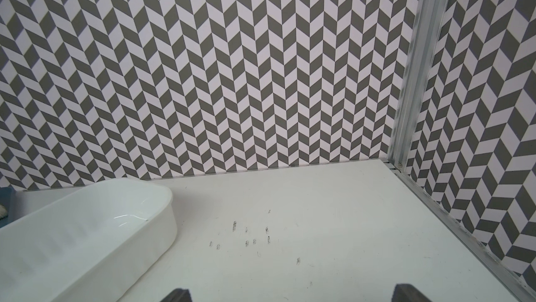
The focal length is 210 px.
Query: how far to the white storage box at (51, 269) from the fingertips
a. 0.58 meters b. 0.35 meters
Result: b
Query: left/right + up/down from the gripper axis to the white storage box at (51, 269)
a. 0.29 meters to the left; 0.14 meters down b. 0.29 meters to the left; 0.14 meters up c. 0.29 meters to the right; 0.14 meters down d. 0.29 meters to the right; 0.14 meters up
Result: a
